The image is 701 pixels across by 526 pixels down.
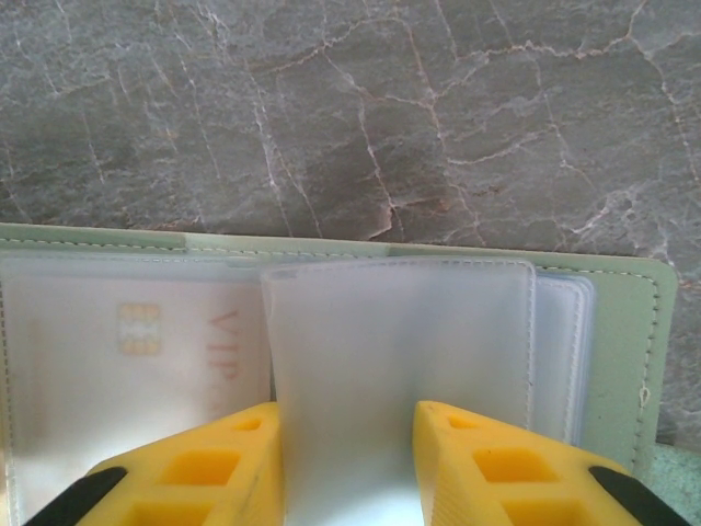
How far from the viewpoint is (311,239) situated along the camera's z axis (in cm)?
9.2

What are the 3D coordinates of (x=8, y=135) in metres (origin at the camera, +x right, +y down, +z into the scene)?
(-0.075, -0.027, 0.092)

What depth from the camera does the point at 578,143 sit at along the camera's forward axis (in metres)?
0.09

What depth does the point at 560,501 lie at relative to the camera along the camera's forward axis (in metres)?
0.06

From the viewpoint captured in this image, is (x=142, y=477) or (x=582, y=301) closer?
(x=142, y=477)

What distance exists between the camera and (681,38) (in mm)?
83

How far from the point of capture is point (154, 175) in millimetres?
92

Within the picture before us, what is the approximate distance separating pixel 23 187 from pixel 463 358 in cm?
10.2

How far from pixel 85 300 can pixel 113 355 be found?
1.3cm

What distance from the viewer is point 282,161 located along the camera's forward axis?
0.296 ft

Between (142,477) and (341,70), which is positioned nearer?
(142,477)

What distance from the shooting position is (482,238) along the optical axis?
9.1 cm

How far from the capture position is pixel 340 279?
8.4 cm

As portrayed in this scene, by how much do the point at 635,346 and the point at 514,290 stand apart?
0.03 m

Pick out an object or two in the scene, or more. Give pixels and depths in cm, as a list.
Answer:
- frosted sleeve [400, 351]: 8.5 cm
- pale card marked VIP [142, 340]: 9.0 cm
- card holder [635, 351]: 9.1 cm

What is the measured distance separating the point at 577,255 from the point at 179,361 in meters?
0.09

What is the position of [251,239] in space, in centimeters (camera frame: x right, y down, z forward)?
(-2.2, -0.4, 9.2)
